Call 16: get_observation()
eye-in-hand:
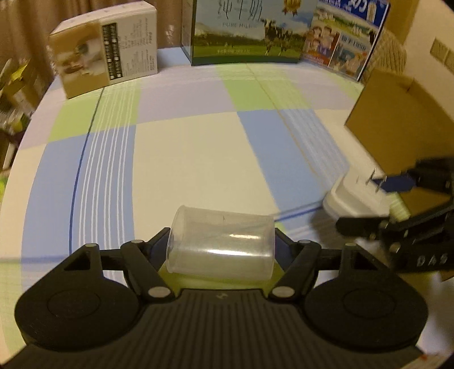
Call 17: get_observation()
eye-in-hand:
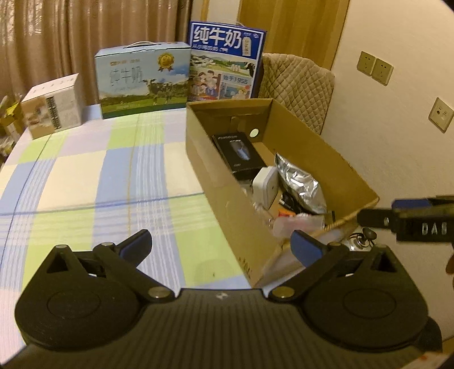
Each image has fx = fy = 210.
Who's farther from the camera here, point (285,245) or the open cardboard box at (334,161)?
The open cardboard box at (334,161).
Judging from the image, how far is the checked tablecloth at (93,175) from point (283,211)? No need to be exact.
Around 0.39 metres.
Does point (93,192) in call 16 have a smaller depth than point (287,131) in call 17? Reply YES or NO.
YES.
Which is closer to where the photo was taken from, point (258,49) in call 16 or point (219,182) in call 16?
Point (219,182) in call 16.
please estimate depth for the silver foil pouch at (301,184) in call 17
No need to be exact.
Around 0.38 metres.
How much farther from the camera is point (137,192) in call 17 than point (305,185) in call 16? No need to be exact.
0.15 metres.
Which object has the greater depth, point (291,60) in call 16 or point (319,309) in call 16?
Point (291,60) in call 16.
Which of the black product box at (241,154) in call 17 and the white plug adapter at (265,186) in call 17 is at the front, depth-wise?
The white plug adapter.
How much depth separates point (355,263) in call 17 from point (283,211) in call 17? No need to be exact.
Around 0.30 metres.
